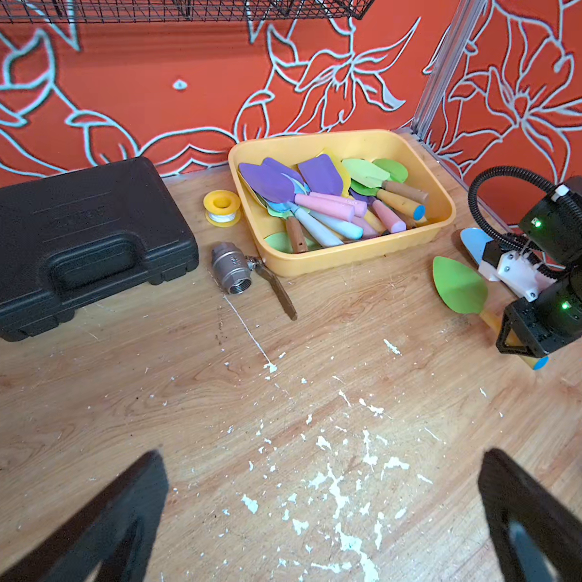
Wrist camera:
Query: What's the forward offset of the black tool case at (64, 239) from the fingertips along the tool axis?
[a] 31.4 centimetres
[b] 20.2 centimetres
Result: a
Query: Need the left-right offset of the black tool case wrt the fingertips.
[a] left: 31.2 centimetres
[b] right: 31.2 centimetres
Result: a
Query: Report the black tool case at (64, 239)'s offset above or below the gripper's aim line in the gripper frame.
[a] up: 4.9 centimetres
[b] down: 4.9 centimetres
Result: b
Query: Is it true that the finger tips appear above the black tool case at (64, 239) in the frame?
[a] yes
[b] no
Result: b
